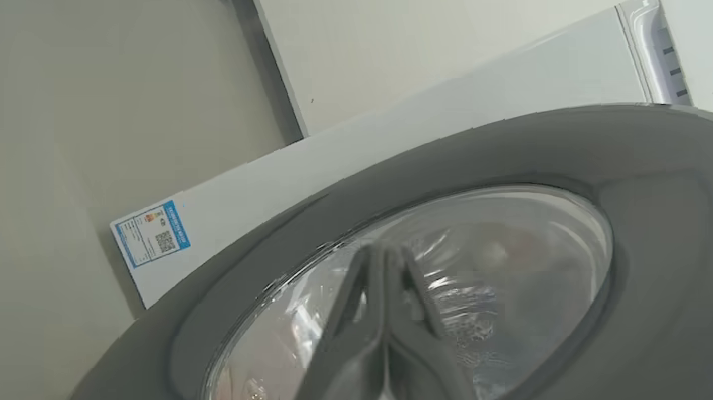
Prompt: Tell me how wide the blue label at (154,234) is.
Response: 64mm.

Prompt: i need the depth for the blue label at (154,234)
Response: 638mm.

